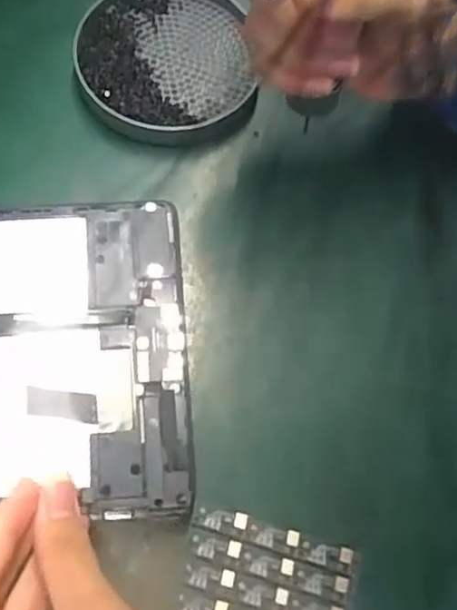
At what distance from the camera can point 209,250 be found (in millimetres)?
367

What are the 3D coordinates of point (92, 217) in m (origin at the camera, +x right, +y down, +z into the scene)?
(-0.072, -0.047, 0.328)

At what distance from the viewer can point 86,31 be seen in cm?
37.6

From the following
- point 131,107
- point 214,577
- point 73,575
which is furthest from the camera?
point 131,107

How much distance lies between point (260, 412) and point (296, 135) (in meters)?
0.17

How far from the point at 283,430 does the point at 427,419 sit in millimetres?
77

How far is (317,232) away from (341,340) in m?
0.07

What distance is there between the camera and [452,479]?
1.130 ft

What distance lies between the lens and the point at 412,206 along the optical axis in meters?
0.39

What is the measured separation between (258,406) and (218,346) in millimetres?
36

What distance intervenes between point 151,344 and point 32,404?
2.43 inches

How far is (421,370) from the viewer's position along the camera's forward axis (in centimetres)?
36.3

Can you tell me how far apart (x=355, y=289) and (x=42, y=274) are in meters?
0.18

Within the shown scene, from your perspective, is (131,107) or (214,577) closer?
(214,577)

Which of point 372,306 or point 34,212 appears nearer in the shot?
point 34,212

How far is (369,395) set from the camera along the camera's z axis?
35.5cm

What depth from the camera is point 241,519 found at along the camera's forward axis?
1.051 feet

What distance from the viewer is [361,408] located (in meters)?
0.35

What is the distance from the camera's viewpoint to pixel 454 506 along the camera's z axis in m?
0.34

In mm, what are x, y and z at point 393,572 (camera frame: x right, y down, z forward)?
(74, 120, 324)

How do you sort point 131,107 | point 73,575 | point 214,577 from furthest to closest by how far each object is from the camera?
point 131,107, point 214,577, point 73,575

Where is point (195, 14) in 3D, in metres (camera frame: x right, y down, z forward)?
(-0.022, -0.191, 0.396)

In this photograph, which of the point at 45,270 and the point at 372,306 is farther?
the point at 372,306
